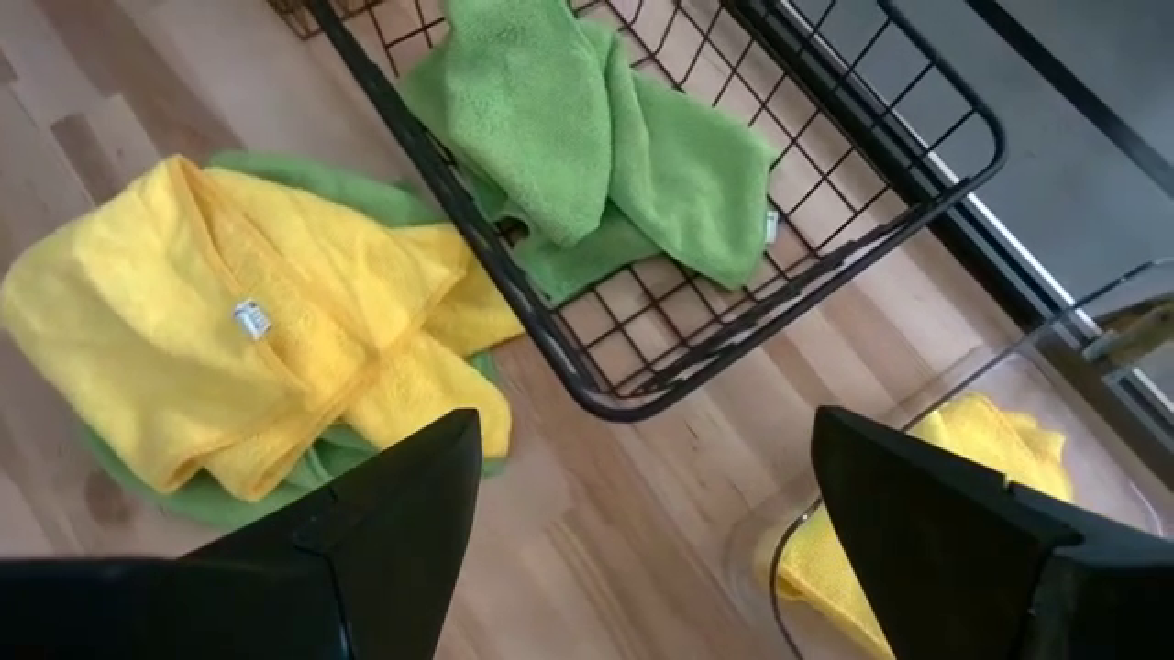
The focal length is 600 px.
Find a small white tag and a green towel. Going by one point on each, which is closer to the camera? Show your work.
Small white tag: pixel (250, 314), depth ≈ 26.6 cm
Green towel: pixel (600, 158), depth ≈ 32.3 cm
Compare the depths: 26.6 < 32.3
Answer: small white tag
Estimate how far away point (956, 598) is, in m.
0.07
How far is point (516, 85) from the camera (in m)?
0.32
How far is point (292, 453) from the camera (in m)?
0.28
